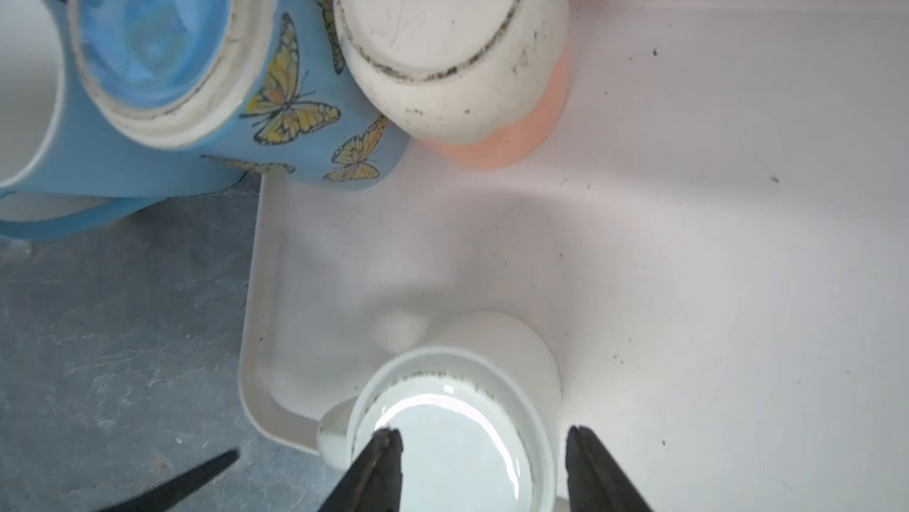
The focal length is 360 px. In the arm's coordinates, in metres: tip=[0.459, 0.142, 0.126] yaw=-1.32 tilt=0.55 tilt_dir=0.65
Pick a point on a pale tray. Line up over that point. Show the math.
Pale tray: at (745, 242)
Where the gripper would land: (500, 401)
Error right in the picture ≈ 0.108 m
Error up in the picture ≈ 0.052 m
Picture right, in the arm's axes = (cos(yaw), sin(yaw)) = (cos(-1.32), sin(-1.32)) = (0.248, -0.969)
Picture up, in the arm's axes = (-sin(yaw), cos(yaw)) = (0.969, 0.248)
Move = error right × picture right + error up × picture up = 0.108 × (0.248, -0.969) + 0.052 × (0.969, 0.248) = (0.077, -0.092) m
Target = tip + move = (0.459, 0.142) + (0.077, -0.092) = (0.536, 0.050) m
Distance to move = √(0.077² + (-0.092)²) = 0.120 m
Lined up before the move (within 0.02 m)? 0.120 ≥ 0.02, so no
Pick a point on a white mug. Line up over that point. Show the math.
White mug: at (468, 395)
Where the gripper would land: (500, 401)
Error right in the picture ≈ -0.011 m
Error up in the picture ≈ 0.001 m
Picture right, in the arm's axes = (cos(yaw), sin(yaw)) = (cos(-1.32), sin(-1.32)) = (0.248, -0.969)
Picture up, in the arm's axes = (-sin(yaw), cos(yaw)) = (0.969, 0.248)
Move = error right × picture right + error up × picture up = -0.011 × (0.248, -0.969) + 0.001 × (0.969, 0.248) = (-0.002, 0.011) m
Target = tip + move = (0.459, 0.142) + (-0.002, 0.011) = (0.457, 0.153) m
Distance to move = √((-0.002)² + 0.011²) = 0.011 m
Lined up before the move (within 0.02 m)? 0.011 < 0.02, so yes
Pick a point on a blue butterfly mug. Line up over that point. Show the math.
Blue butterfly mug: at (212, 69)
Where the gripper would land: (500, 401)
Error right in the picture ≈ -0.082 m
Error up in the picture ≈ 0.099 m
Picture right, in the arm's axes = (cos(yaw), sin(yaw)) = (cos(-1.32), sin(-1.32)) = (0.248, -0.969)
Picture up, in the arm's axes = (-sin(yaw), cos(yaw)) = (0.969, 0.248)
Move = error right × picture right + error up × picture up = -0.082 × (0.248, -0.969) + 0.099 × (0.969, 0.248) = (0.076, 0.104) m
Target = tip + move = (0.459, 0.142) + (0.076, 0.104) = (0.535, 0.246) m
Distance to move = √(0.076² + 0.104²) = 0.129 m
Lined up before the move (within 0.02 m)? 0.129 ≥ 0.02, so no
